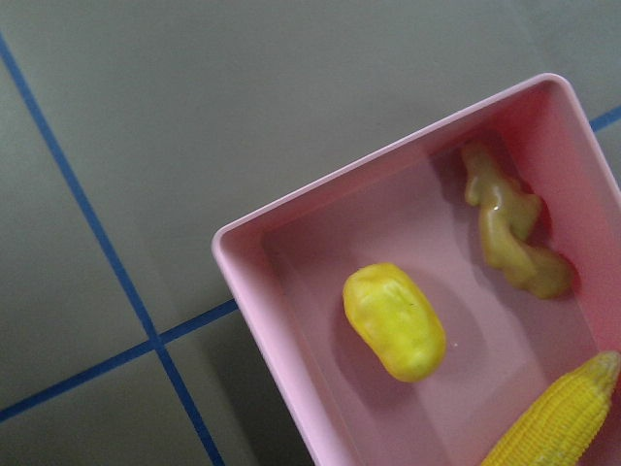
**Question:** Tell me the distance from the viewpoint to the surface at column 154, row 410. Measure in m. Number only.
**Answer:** 0.406

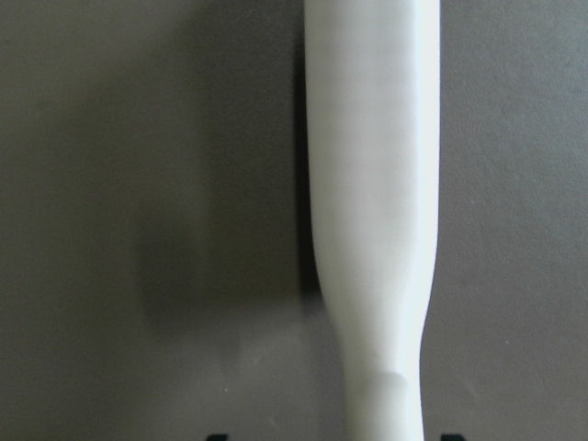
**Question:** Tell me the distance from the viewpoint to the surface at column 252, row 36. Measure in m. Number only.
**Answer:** 0.181

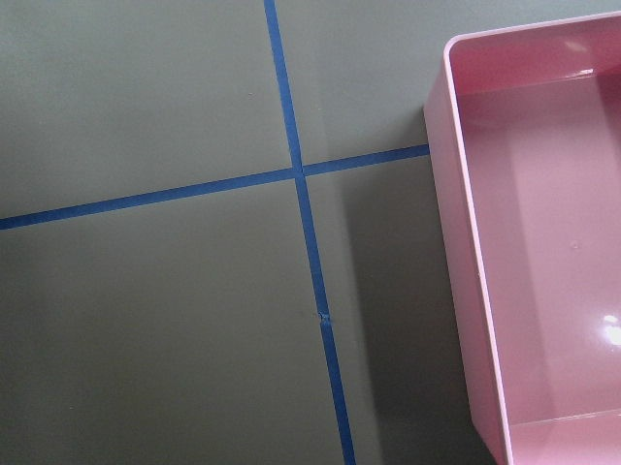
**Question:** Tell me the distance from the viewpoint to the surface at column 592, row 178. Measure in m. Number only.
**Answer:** 0.407

